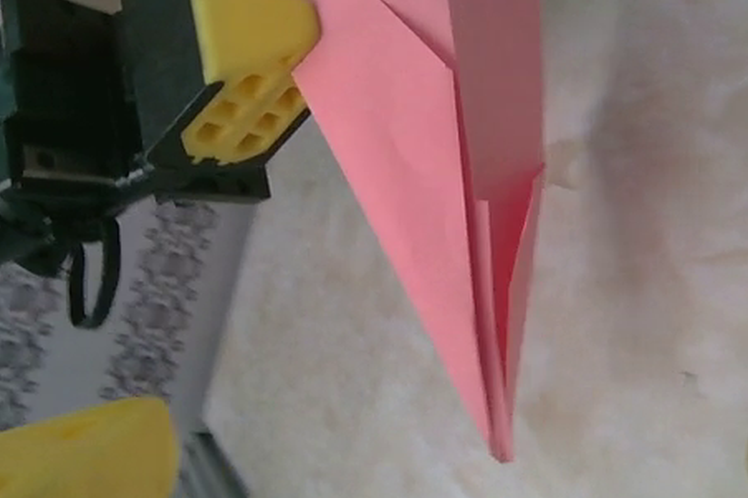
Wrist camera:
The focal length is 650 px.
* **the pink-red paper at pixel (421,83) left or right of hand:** Left
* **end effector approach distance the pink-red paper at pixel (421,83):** 11 cm
